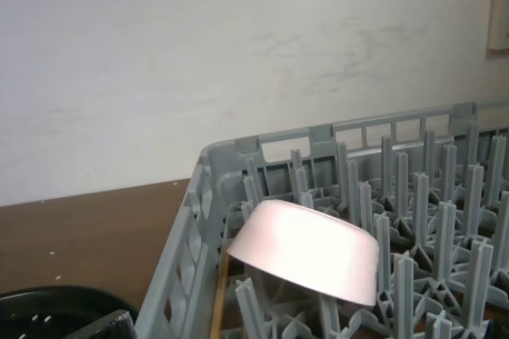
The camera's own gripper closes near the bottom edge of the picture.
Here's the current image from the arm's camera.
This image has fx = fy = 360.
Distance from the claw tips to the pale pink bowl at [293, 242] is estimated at 5.6 in.
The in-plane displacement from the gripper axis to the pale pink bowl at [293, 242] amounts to 0.3 in to the left and 2.1 in down.
